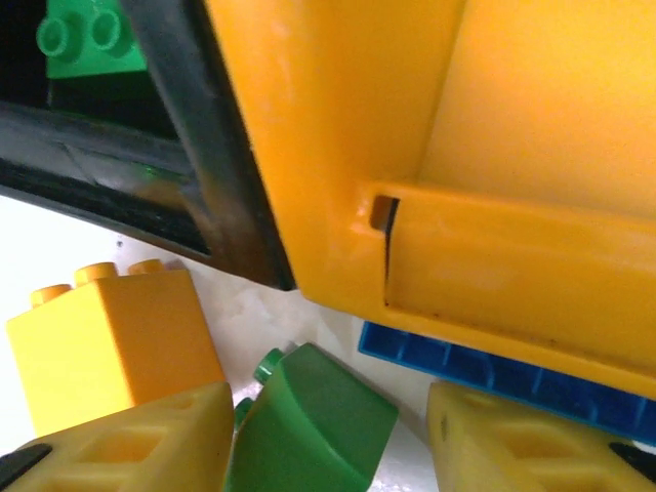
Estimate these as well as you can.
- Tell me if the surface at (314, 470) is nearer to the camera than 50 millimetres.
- nope
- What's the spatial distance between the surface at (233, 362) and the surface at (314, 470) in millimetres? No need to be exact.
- 47 millimetres
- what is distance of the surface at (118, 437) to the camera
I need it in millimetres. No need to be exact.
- 70 millimetres
